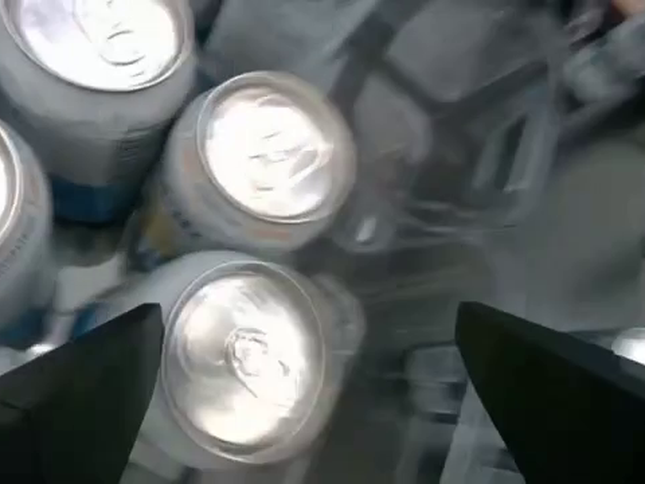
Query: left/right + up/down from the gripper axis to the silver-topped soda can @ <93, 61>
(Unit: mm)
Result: Left 60 millimeters / up 63 millimeters.
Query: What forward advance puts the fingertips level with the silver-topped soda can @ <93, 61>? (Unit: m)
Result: Around 0.034 meters.
